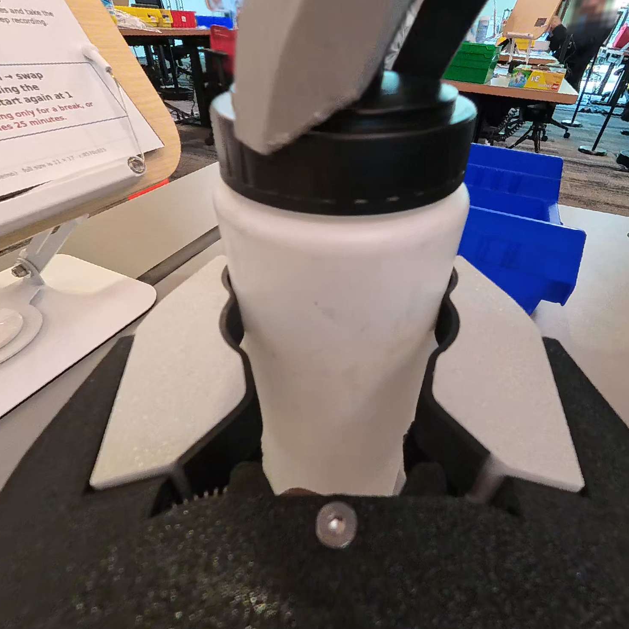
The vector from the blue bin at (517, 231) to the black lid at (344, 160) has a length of twenty-six centimetres.
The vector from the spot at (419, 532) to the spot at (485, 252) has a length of twenty-nine centimetres.
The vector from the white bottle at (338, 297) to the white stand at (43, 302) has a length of thirty-five centimetres.
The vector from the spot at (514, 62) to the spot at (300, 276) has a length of two hundred fifty-two centimetres.
